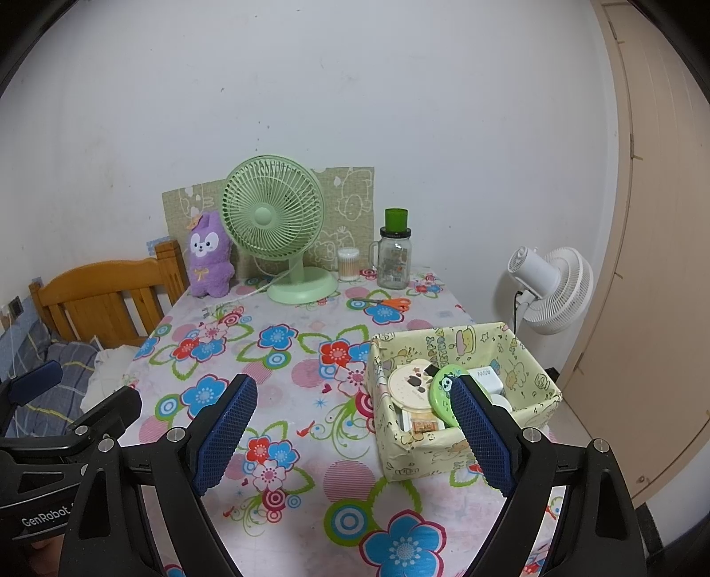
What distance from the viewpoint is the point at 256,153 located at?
1.906 feet

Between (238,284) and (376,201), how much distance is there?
1.408 ft

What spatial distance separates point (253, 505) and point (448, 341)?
0.31 m

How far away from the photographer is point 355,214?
0.69 metres

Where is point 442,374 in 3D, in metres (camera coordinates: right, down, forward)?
(0.096, 0.076, 0.277)

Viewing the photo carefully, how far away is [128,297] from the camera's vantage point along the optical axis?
0.69 meters

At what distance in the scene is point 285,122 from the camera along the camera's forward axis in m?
0.55

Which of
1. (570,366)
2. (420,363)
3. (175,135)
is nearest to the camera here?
(420,363)

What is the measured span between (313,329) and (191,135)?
1.958 feet

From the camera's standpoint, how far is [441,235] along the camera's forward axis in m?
0.74

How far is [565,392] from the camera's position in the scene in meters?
1.06

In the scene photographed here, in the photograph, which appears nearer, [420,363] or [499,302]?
[420,363]

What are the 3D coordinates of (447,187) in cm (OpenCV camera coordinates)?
(26.0, -32.3, 67.6)

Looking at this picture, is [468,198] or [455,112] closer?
[455,112]

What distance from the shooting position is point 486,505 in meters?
0.21

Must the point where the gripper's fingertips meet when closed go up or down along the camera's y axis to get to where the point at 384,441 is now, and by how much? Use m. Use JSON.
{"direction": "down", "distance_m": 0.090}

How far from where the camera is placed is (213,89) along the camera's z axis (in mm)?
467

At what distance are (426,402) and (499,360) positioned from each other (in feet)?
0.48

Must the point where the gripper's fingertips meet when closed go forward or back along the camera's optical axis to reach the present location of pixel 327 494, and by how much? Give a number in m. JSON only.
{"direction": "forward", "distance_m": 0.111}

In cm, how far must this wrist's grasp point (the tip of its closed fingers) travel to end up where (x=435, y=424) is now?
17.3

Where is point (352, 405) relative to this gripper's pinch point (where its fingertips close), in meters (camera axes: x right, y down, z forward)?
(-0.002, 0.101, 0.224)

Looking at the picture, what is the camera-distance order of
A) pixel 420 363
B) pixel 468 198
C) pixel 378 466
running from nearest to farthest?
pixel 378 466 → pixel 420 363 → pixel 468 198

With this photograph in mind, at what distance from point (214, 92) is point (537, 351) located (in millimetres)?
1553

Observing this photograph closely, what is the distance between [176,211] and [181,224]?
0.04 m

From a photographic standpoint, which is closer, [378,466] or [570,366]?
[378,466]

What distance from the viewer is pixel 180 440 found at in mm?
62

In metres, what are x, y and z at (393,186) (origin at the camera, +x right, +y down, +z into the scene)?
(0.106, -0.308, 0.666)
